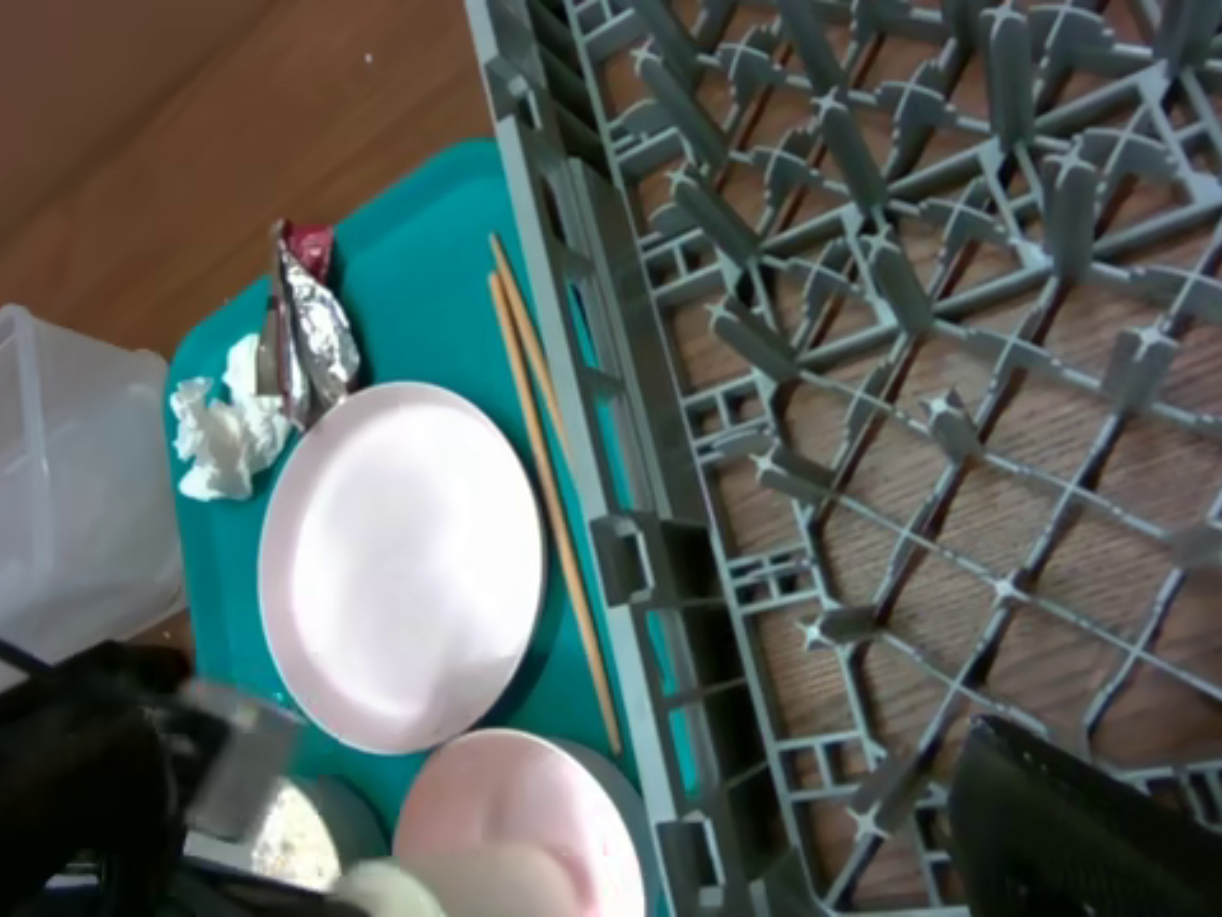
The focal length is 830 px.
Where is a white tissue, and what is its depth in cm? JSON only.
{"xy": [232, 434], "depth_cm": 48.1}
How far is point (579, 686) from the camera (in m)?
0.376
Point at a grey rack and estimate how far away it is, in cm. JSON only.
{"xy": [734, 854], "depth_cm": 26.5}
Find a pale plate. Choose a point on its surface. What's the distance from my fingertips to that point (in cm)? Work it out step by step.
Where the fingertips would meet: at (553, 759), depth ≈ 9.5 cm
Pale plate: at (400, 556), depth ≈ 43.9 cm
Forward = object depth − fingertip depth = 43.9 − 9.5 = 34.4 cm
Right of the fingertips ≈ -8.2 cm
Down from the fingertips ≈ 1.9 cm
Distance = √(forward² + right² + down²) = √(34.4² + (-8.2)² + 1.9²) = 35.4 cm
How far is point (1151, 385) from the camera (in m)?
0.257
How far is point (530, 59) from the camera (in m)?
0.349
